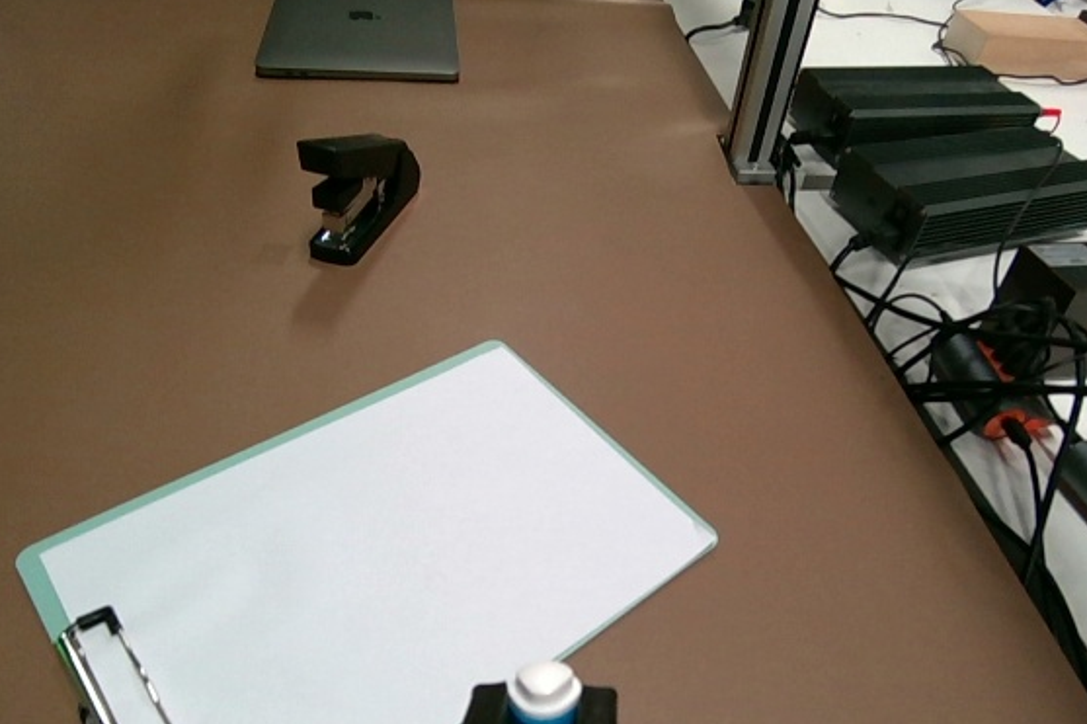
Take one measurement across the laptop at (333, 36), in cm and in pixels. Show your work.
Physical size ~ 21.4 cm
Opposite edges: (262, 36), (455, 36)
Size in the image = 455 - 262 = 193 px
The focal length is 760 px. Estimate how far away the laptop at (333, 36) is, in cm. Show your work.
Depth = focal length * physical size / size in the image = 760 * 21.4 / 193 = 84.3 cm
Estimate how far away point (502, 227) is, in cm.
64.2
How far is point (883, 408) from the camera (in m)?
0.54
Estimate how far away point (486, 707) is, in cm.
14.7
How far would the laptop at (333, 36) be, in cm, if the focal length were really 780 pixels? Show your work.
Depth = focal length * physical size / size in the image = 780 * 21.4 / 193 = 86.5 cm
